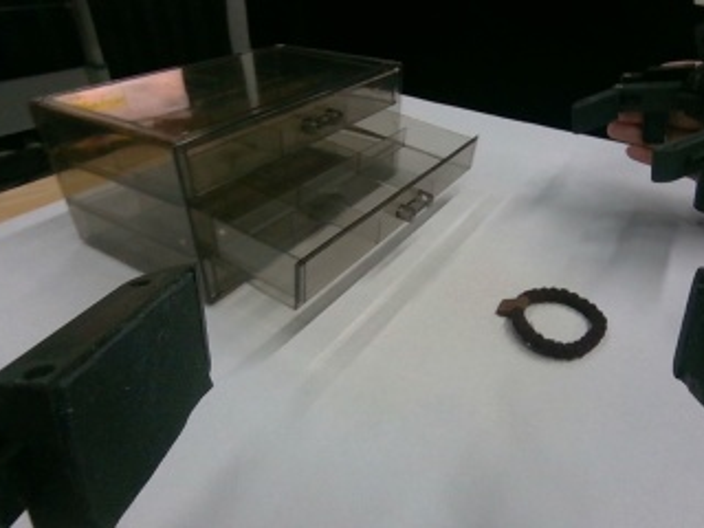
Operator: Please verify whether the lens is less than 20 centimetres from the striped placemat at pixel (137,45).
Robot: I don't see any striped placemat in this image.
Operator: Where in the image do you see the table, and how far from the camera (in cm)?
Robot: (614,196), 42.1 centimetres
